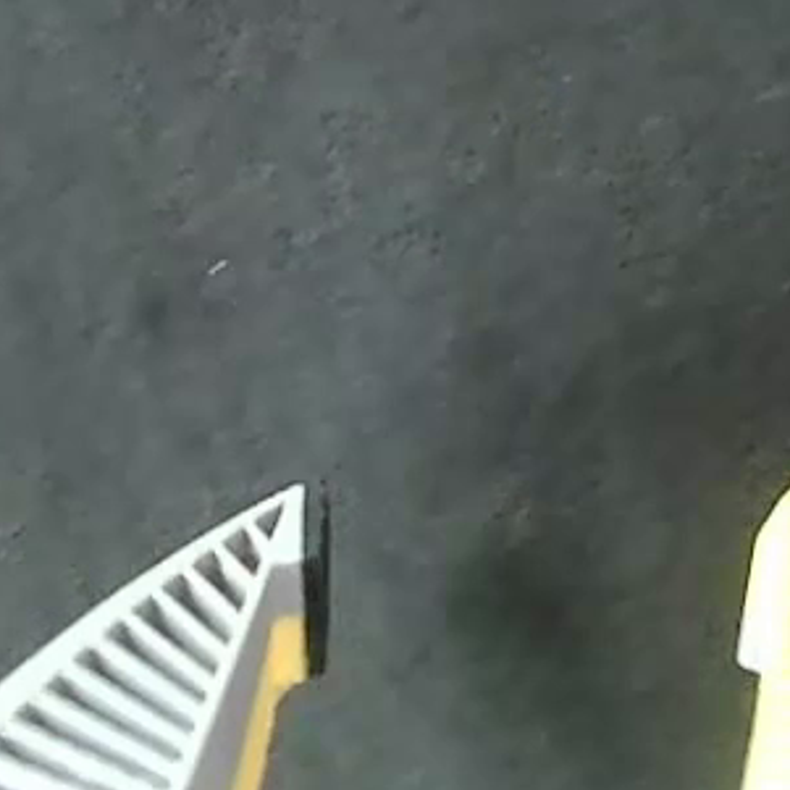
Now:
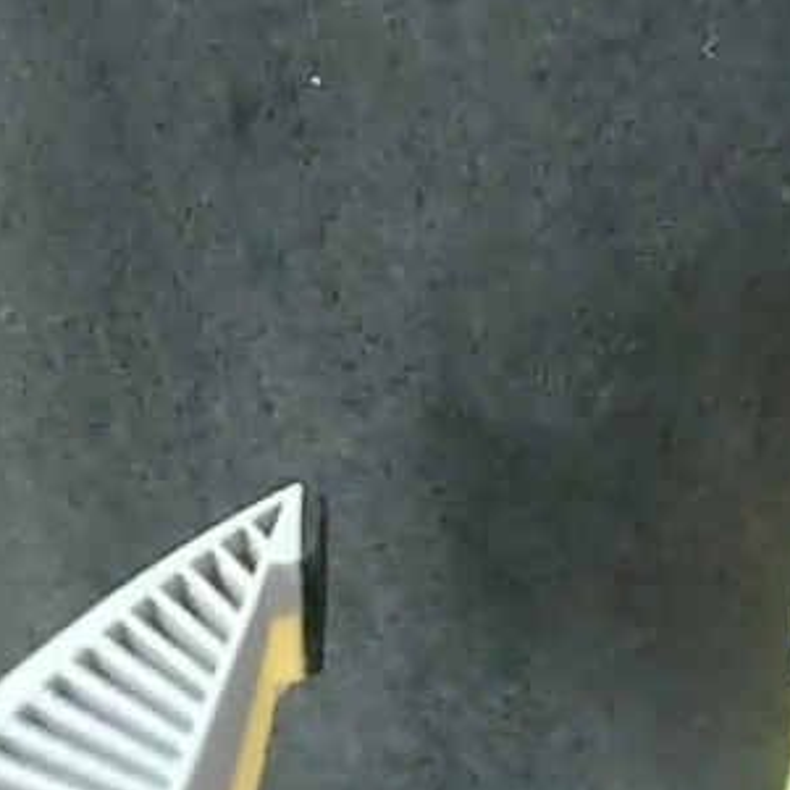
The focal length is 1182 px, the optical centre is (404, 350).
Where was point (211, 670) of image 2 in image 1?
on the gripper
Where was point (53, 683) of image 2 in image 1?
on the gripper
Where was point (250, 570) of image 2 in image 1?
on the gripper
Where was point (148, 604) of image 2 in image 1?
on the gripper
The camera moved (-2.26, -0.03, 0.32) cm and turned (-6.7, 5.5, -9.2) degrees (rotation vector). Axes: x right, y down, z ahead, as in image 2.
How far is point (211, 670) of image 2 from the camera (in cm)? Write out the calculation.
Same point in image 1: it moves with the camera, so can't triangulate
Depth by eye ≈ 10.5 cm
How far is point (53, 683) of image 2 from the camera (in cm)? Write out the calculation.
Same point in image 1: it moves with the camera, so can't triangulate
Depth by eye ≈ 10.0 cm
